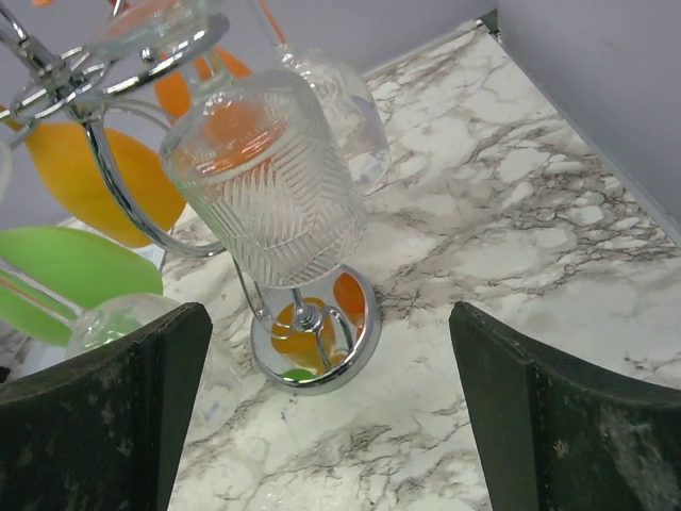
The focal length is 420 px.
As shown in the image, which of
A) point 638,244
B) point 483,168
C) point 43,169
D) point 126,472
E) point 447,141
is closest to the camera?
point 126,472

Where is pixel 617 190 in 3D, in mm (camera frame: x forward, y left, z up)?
(415, -275, 69)

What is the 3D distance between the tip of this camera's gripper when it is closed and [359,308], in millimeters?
281

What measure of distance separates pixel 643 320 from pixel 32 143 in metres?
0.496

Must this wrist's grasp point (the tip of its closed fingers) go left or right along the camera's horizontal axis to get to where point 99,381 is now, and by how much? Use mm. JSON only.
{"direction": "left", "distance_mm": 44}

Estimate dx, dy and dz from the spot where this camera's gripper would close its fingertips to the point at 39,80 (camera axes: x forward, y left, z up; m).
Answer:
(0.044, 0.137, 0.103)

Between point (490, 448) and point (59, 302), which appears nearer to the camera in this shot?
point (490, 448)

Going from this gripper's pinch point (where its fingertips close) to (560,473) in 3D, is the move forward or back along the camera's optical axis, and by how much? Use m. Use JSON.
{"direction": "back", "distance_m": 0.076}

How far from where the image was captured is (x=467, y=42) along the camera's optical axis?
0.611m

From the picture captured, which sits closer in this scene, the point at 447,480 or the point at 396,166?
the point at 447,480

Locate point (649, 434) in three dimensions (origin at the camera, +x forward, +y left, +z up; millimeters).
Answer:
(51, -38, -22)

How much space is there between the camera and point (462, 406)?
0.364m

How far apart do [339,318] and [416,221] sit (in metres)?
0.145

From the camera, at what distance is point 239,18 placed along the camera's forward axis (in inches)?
22.09

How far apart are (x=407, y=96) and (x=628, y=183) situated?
309mm

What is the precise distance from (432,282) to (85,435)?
38.3cm

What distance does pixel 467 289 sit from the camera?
1.370 feet

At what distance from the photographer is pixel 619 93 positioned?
1.413ft

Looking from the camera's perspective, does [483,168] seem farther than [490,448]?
Yes

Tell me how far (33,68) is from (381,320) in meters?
0.339

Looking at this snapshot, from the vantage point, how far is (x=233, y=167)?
0.162 meters

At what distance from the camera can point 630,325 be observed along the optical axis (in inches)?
13.76

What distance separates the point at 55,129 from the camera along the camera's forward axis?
295 millimetres

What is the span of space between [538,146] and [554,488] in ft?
1.542

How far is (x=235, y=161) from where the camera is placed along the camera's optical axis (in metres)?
0.161

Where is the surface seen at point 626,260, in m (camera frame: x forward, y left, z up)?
(0.377, -0.258, -0.002)

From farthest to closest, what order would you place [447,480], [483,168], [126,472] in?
[483,168]
[447,480]
[126,472]
